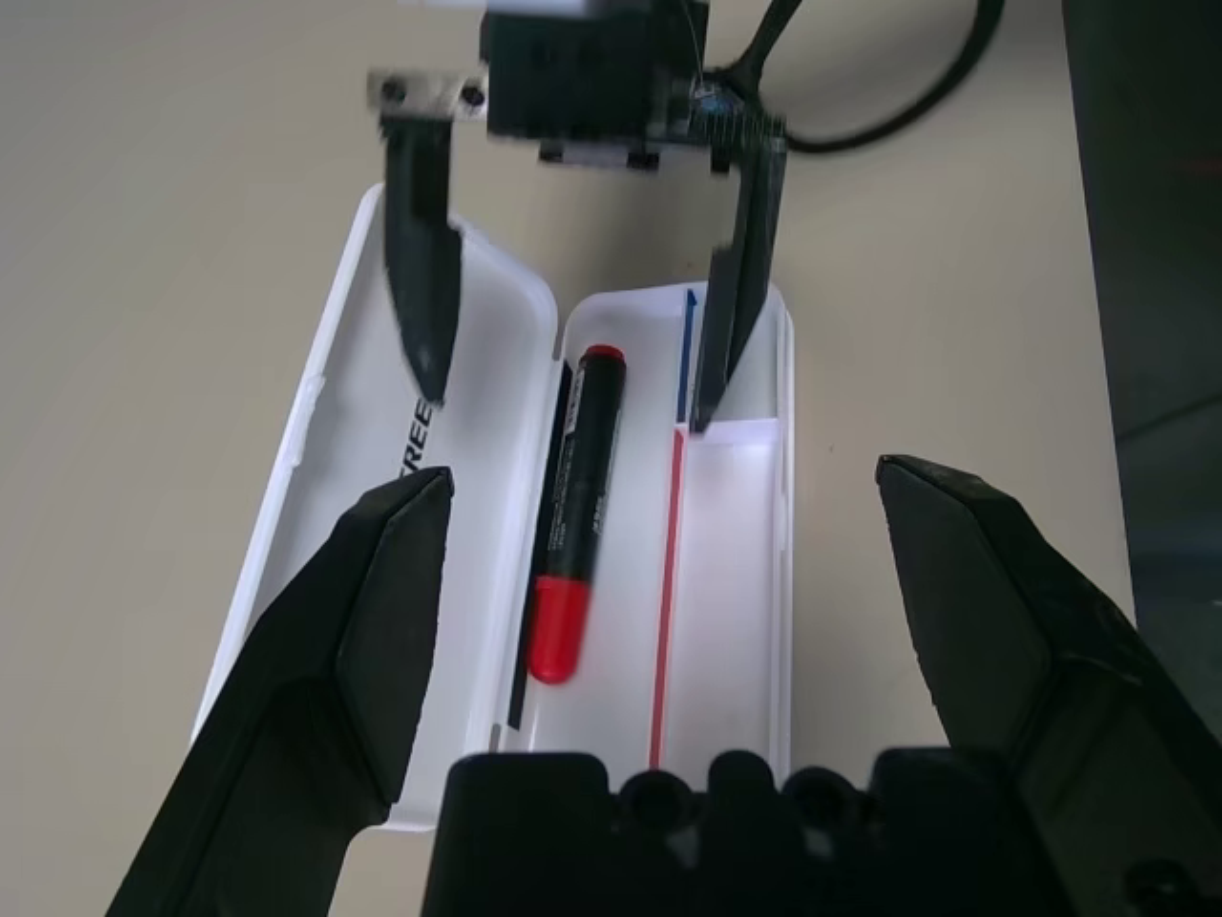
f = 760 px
> Need to know how long the red-capped black marker at [573, 514] is before moving on. Give it in cm.
12.4 centimeters
> Looking at the picture, what's the actual width of the red-capped black marker at [573, 514] in cm?
1.7 centimeters
> Compute the depth of the red-capped black marker at [573, 514] in camera coordinates. Give it in cm.
25.8 centimeters
